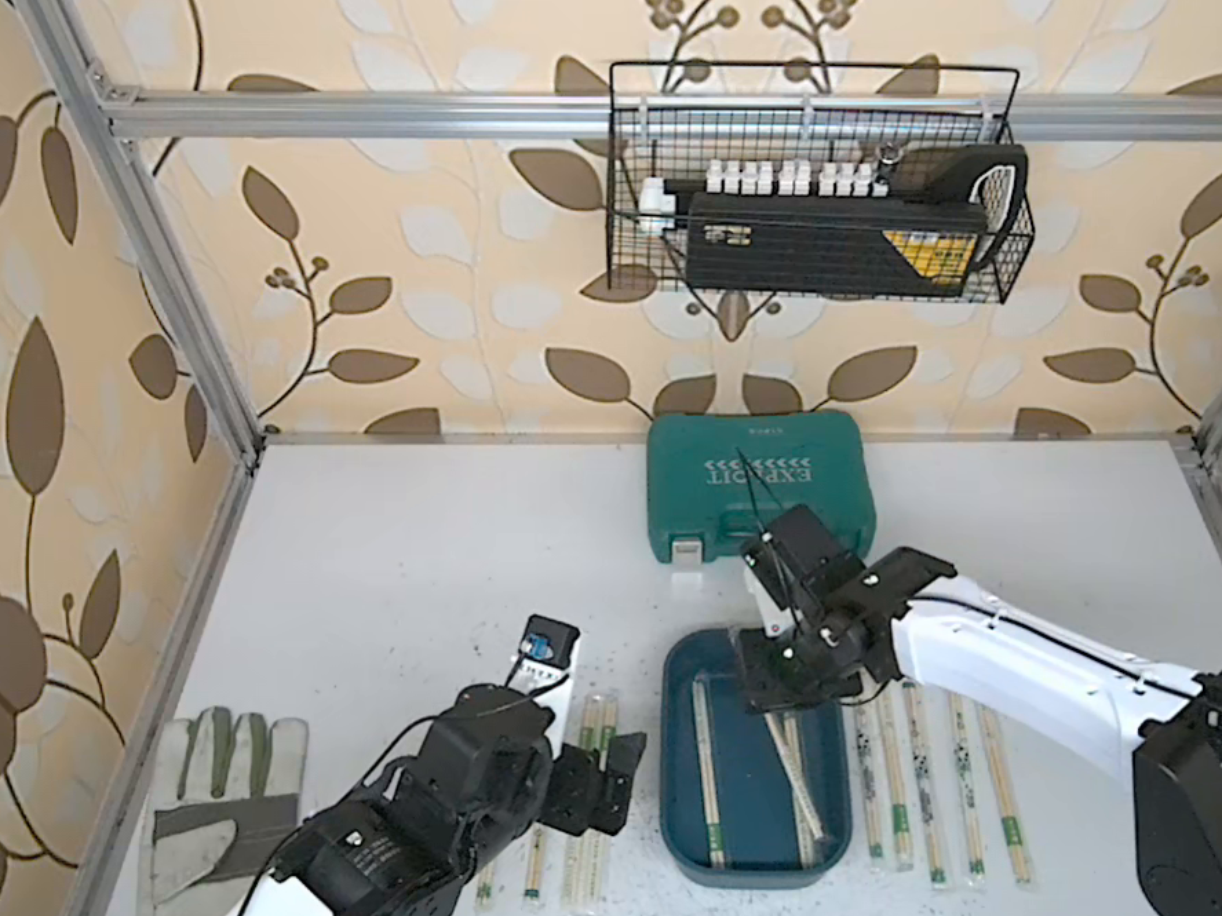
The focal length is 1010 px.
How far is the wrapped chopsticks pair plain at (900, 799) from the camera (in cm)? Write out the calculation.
Edges: (900, 729), (900, 869)
True size ≈ 13.2 cm
Apparent size = 869 - 729 = 140 px
Distance = focal length * true size / apparent size = 1010 * 13.2 / 140 = 95.2 cm
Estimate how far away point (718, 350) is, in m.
1.159
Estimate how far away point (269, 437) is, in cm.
126.8
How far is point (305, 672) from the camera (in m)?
1.025
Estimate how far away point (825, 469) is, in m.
1.152
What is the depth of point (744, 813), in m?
0.925
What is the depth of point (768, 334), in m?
1.139
